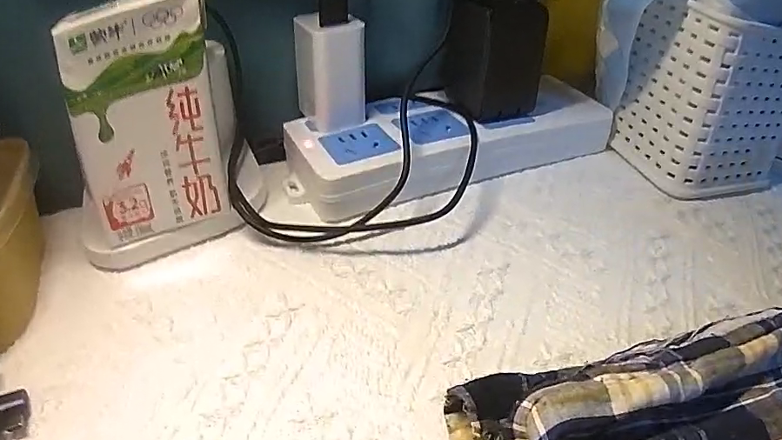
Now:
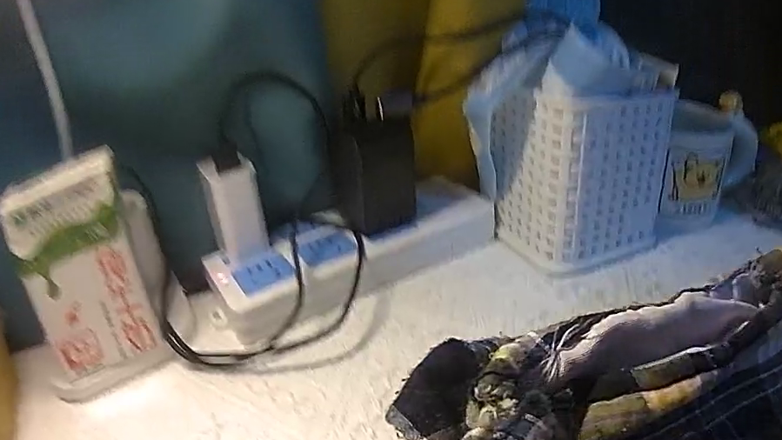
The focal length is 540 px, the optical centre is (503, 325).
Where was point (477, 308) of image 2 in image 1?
[592, 216]
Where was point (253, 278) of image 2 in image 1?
[346, 147]
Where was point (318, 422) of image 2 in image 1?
[417, 317]
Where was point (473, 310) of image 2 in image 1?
[589, 217]
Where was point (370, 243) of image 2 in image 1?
[483, 130]
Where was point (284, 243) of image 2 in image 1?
[384, 116]
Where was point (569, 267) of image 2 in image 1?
[689, 191]
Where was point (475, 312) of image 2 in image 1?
[591, 219]
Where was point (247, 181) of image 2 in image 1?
[354, 39]
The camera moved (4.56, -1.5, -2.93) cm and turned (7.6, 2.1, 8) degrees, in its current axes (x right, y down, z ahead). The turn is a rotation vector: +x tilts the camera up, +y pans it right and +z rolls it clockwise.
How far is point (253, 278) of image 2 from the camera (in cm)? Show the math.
Same point in image 1: (346, 147)
Lens distortion: too large to triangulate
Depth ≈ 27.7 cm
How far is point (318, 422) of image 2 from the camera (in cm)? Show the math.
Same point in image 1: (417, 317)
Lens distortion: too large to triangulate
Depth ≈ 23.5 cm
